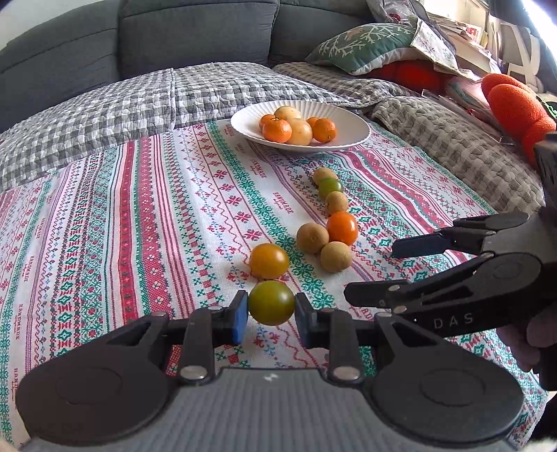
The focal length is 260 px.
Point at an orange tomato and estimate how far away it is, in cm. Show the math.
Position in the image: (342, 228)
Opposite edges: (327, 223), (358, 231)
Size in pixels = sqrt((358 - 327)^2 + (231 - 223)^2) = 32 px
True size: about 2.9 cm
Distance from the camera = focal length * true size / size in pixels = 260 * 2.9 / 32 = 23.6 cm
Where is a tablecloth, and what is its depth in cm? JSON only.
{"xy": [139, 216], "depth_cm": 25.6}
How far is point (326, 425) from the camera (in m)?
0.043
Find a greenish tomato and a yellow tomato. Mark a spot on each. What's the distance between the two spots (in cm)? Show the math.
Greenish tomato: pixel (272, 303), depth: about 14.1 cm
Yellow tomato: pixel (269, 261), depth: about 19.7 cm
Gap across the image: about 1.8 cm
Depth gap = 19.7 - 14.1 = 5.6 cm
Straight-line distance = sqrt(gap across the image^2 + depth gap^2) = sqrt(1.8^2 + 5.6^2) = 5.9 cm
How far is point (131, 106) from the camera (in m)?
0.384
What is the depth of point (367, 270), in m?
0.215
